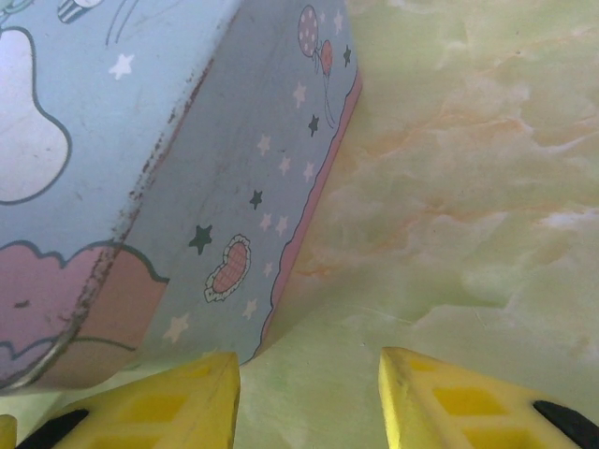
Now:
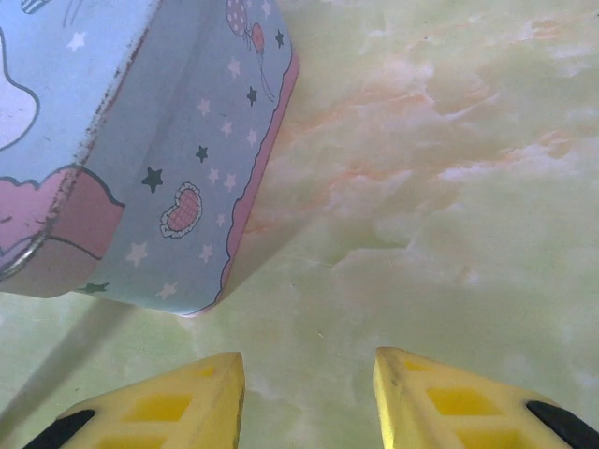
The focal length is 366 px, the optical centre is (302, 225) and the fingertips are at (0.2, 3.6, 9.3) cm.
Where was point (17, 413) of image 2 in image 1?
out of view
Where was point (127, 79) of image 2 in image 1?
[184, 124]
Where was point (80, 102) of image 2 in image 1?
[122, 151]
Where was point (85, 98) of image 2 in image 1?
[130, 147]
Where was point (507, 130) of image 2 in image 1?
out of view
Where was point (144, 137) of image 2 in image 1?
[197, 193]
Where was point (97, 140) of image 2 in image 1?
[142, 207]
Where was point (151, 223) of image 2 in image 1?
[195, 290]
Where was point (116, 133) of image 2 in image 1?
[165, 193]
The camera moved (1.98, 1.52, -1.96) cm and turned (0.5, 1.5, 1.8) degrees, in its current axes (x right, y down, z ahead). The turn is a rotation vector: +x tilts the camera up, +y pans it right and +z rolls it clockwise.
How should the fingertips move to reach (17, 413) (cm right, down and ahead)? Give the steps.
In image 1: out of view, so can't triangulate
Depth by eye: about 14.3 cm
Right of the camera: about -11.3 cm
Down from the camera: about 7.5 cm
From the fingertips = (right, down, depth) - fingertips = (-11.3, 7.5, 14.3) - (0.2, 3.6, 9.3) = (-11.5, 3.9, 5.0) cm
If I closed now, would that point be between the fingertips? no
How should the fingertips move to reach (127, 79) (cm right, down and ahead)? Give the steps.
In image 1: (184, 124)
Lens distortion: small
Corrected for the turn = (184, 124) rotated by (-0.5, -1.5, -1.8) degrees = (171, 130)
Shift in y = 130 - 79 = 51 px
Pixels from centre = 130 - 225 = -95 px
Depth = (focal length * move down - pixels from centre * move ahead) / shift = (366 * 1.52 - (-95) * (-1.96)) / 51 = (556.32 - 186.2) / 51 = 370.12 / 51 = 7.3 cm
Right of the camera = (x - centre x) * depth / focal length = (127 - 302) * 7.3 / 366 = -3.5 cm
Down from the camera = (y - centre y) * depth / focal length = (79 - 225) * 7.3 / 366 = -2.9 cm
From the fingertips = (right, down, depth) - fingertips = (-3.5, -2.9, 7.3) - (0.2, 3.6, 9.3) = (-3.7, -6.5, -2.0) cm
If I closed now, would that point be between the fingertips? no
